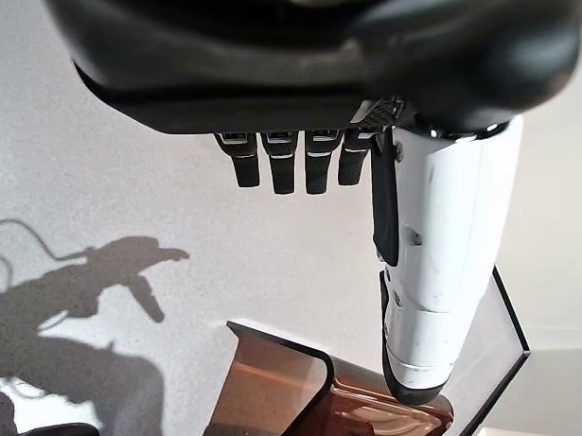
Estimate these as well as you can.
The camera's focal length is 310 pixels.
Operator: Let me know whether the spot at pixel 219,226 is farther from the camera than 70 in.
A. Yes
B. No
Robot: B
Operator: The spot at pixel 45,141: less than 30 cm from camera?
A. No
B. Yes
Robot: A
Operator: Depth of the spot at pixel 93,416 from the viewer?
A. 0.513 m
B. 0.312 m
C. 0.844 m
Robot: A
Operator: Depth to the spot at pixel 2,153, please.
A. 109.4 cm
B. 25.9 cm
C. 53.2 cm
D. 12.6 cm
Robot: C
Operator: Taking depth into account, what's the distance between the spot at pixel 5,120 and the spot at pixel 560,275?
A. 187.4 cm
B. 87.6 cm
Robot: A
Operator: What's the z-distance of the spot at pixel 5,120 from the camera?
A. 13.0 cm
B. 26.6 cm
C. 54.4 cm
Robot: C
